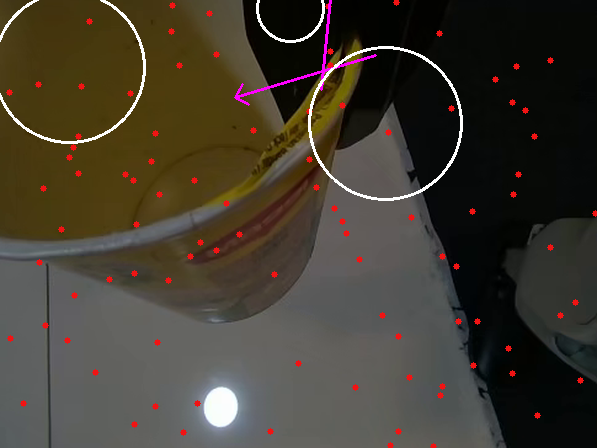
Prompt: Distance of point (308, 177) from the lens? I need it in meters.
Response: 0.065 m

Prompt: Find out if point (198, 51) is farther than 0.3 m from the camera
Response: no

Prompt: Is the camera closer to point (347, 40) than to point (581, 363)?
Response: yes

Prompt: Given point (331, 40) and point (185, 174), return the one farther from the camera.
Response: point (185, 174)

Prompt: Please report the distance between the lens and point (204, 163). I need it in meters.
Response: 0.152 m

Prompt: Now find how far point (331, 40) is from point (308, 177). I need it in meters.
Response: 0.021 m

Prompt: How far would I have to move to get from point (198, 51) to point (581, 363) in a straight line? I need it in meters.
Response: 0.260 m

